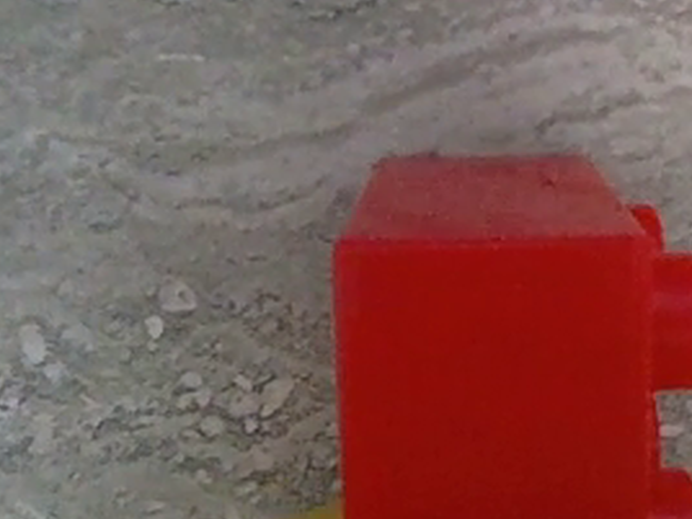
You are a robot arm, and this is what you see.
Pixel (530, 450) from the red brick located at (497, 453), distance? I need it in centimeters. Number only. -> 0.2
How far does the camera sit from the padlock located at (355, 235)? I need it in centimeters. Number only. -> No padlock in this image
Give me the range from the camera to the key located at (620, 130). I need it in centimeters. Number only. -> Not in this picture
